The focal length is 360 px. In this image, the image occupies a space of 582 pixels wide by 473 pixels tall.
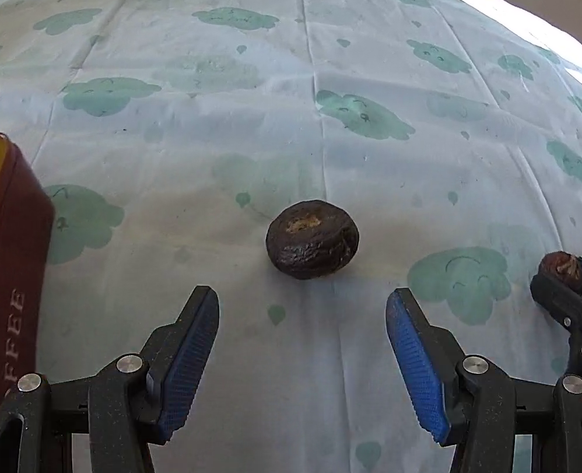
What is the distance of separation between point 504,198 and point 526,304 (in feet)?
0.244

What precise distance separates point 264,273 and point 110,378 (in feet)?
0.309

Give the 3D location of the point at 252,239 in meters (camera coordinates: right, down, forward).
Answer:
(-0.018, 0.002, 0.166)

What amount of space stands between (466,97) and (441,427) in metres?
0.270

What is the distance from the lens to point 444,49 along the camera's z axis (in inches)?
11.41

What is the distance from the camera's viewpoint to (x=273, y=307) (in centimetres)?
15.3

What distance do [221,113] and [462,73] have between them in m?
0.224

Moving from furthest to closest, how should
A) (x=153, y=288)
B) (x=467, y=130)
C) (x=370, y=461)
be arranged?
(x=467, y=130), (x=153, y=288), (x=370, y=461)

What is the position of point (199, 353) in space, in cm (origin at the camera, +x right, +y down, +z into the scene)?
(-2.6, 3.4, 9.8)

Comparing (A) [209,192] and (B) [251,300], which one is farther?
(A) [209,192]

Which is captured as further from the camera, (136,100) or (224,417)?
(136,100)

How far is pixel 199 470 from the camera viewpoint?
4.56 inches

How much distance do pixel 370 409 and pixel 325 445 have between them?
25mm

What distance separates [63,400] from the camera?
6.8 centimetres

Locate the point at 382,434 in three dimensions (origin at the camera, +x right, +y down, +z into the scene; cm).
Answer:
(3.8, 8.5, 13.3)

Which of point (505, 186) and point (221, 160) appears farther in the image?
point (505, 186)

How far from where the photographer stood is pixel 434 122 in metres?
0.230

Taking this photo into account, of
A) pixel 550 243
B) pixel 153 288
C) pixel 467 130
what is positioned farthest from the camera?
pixel 467 130

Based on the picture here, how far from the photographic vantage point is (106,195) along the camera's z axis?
163mm

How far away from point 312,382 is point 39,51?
0.979ft

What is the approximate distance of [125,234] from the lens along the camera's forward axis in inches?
6.16

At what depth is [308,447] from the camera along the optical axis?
0.127 m

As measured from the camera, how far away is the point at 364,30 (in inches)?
10.85
